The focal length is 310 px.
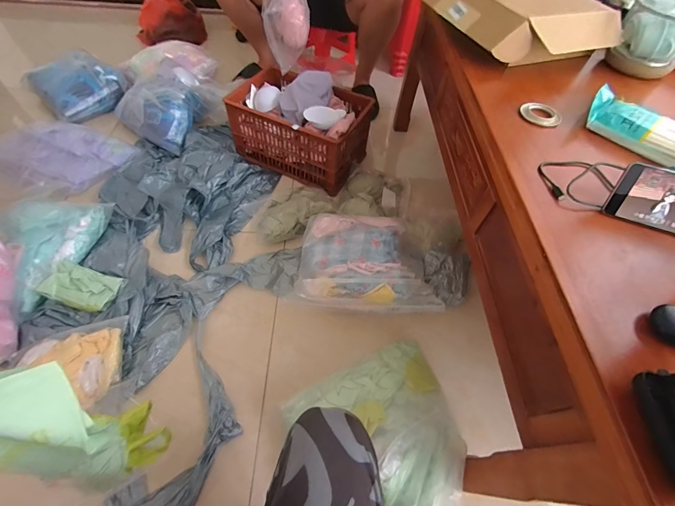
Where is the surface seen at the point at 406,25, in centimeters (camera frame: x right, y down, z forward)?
(35.2, -116.6, 160.4)

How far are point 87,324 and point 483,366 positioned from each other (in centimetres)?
105.1

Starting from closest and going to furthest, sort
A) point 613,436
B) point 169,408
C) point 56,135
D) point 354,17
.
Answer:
point 613,436 < point 169,408 < point 56,135 < point 354,17

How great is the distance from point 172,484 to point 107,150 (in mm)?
1120

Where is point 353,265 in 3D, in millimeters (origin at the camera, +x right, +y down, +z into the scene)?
(43, 33, 840)

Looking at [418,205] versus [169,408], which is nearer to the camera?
[169,408]

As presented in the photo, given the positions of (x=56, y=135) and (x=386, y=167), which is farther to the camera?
(x=386, y=167)

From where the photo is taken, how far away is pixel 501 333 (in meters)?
0.56

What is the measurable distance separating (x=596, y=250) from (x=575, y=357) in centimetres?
15.8

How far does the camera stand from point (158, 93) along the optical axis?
1.17 metres

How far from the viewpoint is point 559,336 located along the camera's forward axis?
1.253 feet

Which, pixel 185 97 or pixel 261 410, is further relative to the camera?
pixel 185 97

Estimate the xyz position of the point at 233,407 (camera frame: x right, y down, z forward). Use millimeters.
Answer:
(-256, 381, 774)

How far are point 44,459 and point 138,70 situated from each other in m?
1.45

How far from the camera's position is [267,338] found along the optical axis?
0.87 m

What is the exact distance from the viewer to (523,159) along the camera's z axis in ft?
1.69

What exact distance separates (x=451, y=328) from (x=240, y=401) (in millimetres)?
603

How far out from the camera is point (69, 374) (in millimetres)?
729

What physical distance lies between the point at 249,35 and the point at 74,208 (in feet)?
3.47

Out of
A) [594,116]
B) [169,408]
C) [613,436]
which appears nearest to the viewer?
[613,436]

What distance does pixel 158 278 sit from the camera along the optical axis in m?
0.92

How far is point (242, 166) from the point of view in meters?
1.14

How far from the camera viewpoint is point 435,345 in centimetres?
90.3
